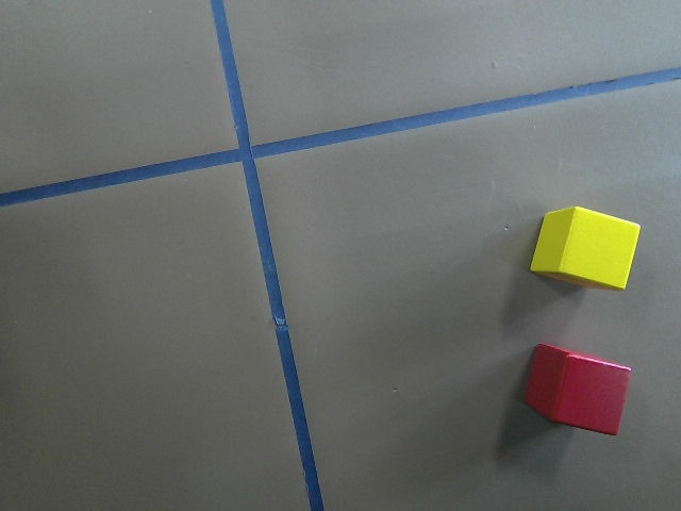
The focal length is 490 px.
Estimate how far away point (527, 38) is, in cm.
39.5
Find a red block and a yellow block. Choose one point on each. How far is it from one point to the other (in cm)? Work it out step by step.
Red block: at (578, 389), depth ≈ 34.1 cm
Yellow block: at (585, 245), depth ≈ 34.2 cm
Difference across the image ≈ 9.9 cm
Depth difference = 34.2 - 34.1 = 0.1 cm
Straight-line distance = sqrt(difference across the image^2 + depth difference^2) = sqrt(9.9^2 + 0.1^2) = 9.9 cm
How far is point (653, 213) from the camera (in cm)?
39.7
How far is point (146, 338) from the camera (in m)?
0.375
